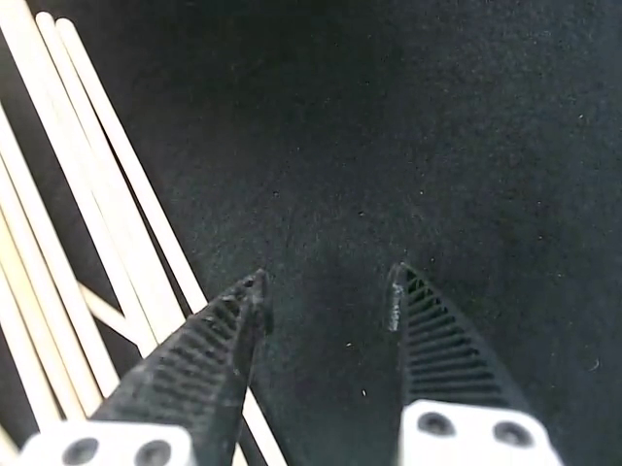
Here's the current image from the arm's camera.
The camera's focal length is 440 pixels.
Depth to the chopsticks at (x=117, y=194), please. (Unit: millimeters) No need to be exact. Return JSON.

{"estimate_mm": 157}

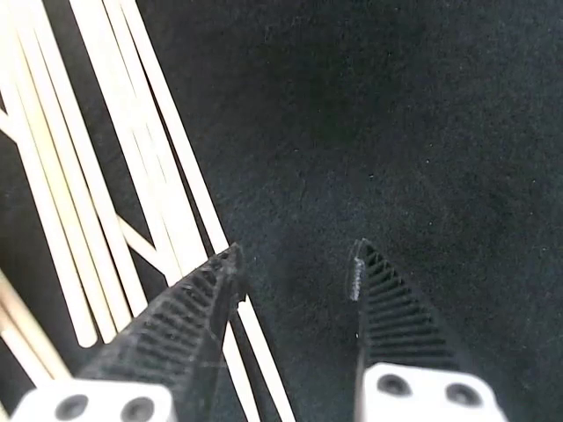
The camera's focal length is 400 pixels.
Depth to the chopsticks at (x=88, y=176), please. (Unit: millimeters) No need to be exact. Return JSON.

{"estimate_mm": 150}

